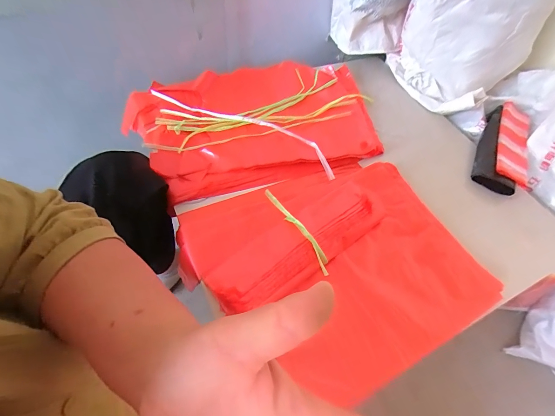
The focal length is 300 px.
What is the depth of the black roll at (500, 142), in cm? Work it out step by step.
Opposite edges: (508, 101), (505, 195)
Actual size ≈ 24.0 cm
Size in pixels = √((508 - 505)² + (195 - 101)²) = 94 px
Distance from the camera = focal length × actual size / size in pixels = 300 × 24.0 / 94 = 76.6 cm
